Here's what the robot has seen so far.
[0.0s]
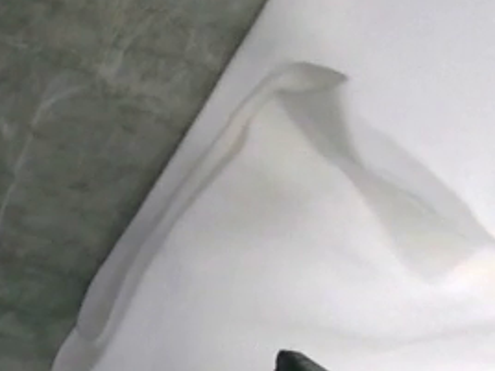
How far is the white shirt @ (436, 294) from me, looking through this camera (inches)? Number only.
10.6
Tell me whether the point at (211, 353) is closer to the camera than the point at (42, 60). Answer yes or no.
no
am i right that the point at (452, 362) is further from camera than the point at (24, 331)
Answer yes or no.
yes
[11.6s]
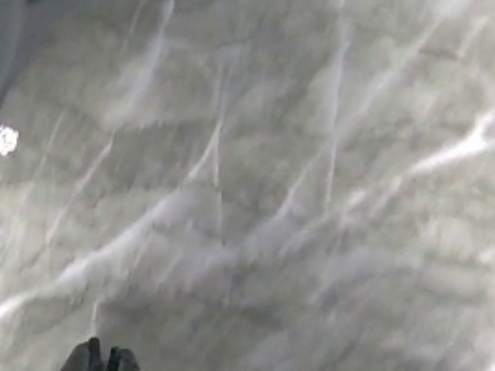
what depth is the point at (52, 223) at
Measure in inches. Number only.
5.7
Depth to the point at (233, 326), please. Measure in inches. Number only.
6.2
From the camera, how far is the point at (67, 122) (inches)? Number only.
5.5
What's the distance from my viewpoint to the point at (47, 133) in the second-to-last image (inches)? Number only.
7.2
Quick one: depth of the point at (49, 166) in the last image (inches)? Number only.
5.5
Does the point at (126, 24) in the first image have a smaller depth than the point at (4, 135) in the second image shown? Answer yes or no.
no
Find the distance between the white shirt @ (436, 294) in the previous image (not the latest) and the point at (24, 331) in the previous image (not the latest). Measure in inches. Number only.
5.9
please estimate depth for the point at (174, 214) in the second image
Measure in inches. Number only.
5.8
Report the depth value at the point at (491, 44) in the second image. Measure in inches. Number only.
6.0
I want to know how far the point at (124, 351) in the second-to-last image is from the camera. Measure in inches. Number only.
8.6
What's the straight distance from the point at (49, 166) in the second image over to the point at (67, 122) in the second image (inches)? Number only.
0.4
